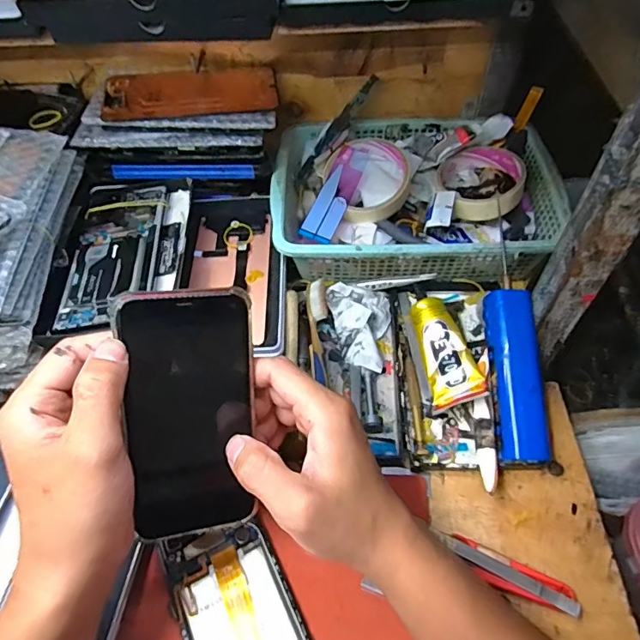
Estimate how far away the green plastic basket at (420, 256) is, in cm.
48.1
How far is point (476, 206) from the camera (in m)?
0.471
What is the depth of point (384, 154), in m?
0.470
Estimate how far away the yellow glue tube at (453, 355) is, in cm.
42.3
